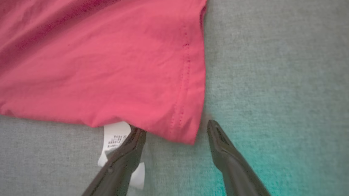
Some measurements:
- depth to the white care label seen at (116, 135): 11.1 centimeters
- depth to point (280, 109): 9.4 centimeters
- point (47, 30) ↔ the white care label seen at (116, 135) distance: 14.6 centimeters
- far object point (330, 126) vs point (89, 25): point (89, 25)
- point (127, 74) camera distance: 12.2 centimeters
